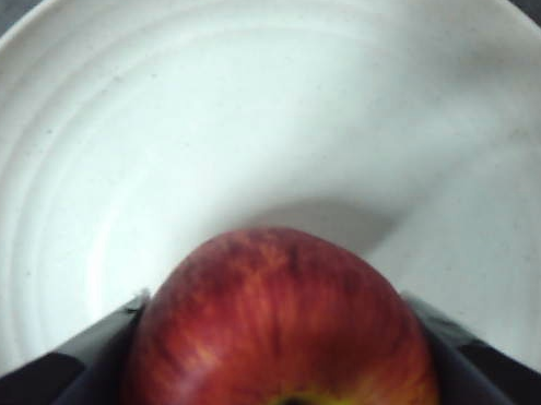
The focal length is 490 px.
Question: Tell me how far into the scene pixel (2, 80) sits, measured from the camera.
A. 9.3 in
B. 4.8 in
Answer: B

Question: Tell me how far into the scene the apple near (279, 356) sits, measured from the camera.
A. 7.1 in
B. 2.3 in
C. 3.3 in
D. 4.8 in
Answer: C

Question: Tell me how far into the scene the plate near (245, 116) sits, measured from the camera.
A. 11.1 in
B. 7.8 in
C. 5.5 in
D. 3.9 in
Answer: C

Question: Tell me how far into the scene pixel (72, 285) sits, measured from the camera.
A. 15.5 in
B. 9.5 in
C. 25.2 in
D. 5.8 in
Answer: D

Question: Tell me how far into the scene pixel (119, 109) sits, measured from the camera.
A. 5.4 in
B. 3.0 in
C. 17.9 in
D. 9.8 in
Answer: A

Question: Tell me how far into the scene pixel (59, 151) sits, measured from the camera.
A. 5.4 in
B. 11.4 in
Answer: A

